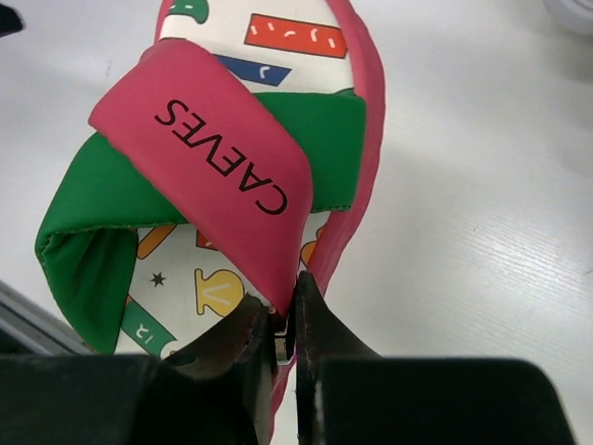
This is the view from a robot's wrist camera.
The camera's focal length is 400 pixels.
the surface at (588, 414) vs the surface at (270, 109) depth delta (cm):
18.2
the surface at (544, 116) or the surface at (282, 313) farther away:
surface at (544, 116)
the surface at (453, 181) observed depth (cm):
35.7
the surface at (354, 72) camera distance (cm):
15.0
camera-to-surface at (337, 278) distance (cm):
37.9
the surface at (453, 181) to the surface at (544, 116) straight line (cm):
9.3
